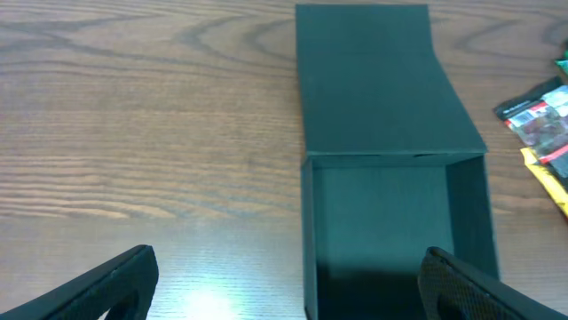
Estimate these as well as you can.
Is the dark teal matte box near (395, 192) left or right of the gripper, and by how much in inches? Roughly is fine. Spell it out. Right by six inches.
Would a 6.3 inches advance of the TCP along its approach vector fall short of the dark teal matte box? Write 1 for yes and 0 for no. 1
